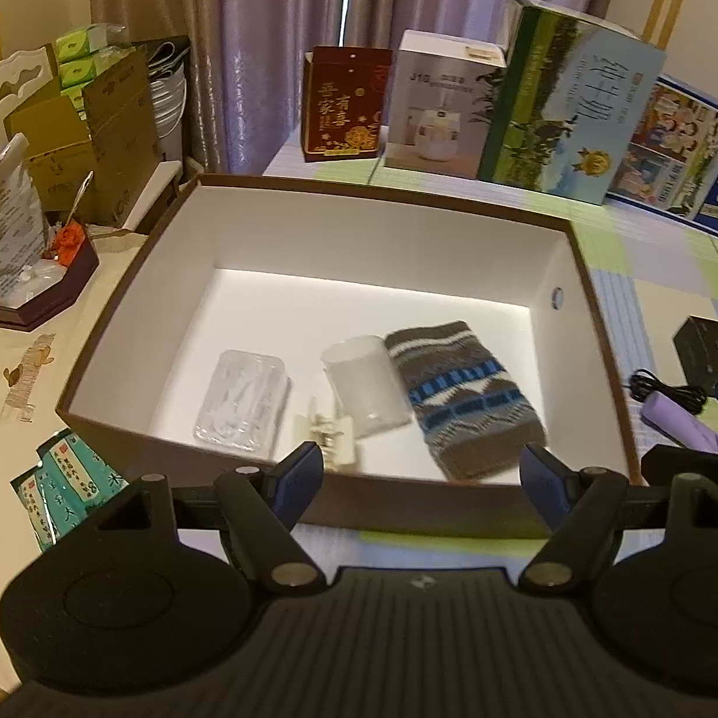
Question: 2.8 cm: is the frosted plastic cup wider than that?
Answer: yes

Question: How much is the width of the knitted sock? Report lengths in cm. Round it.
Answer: 9 cm

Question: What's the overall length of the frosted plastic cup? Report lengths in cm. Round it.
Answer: 8 cm

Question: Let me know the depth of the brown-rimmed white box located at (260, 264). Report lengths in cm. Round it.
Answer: 41 cm

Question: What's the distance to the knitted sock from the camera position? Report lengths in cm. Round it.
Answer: 33 cm

